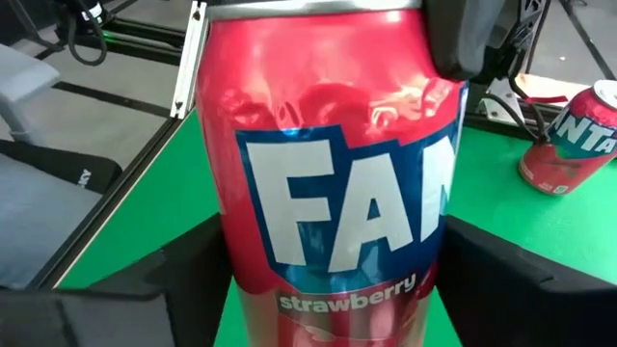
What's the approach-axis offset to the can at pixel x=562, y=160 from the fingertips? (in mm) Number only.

218

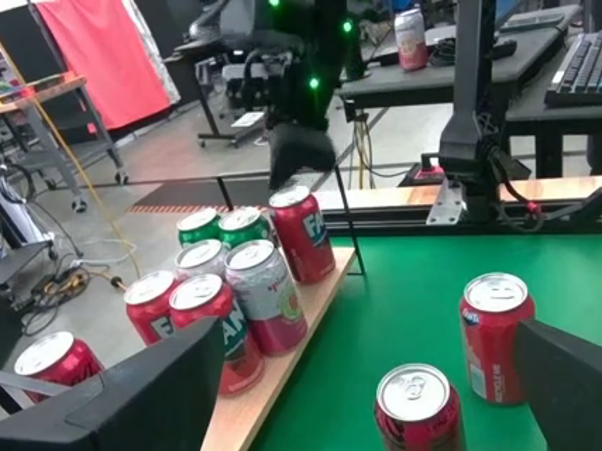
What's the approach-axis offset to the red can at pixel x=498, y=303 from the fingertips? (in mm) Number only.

262

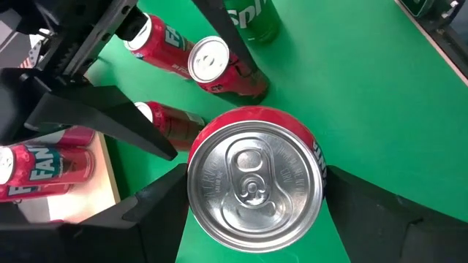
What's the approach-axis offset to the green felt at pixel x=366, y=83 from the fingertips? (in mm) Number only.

211

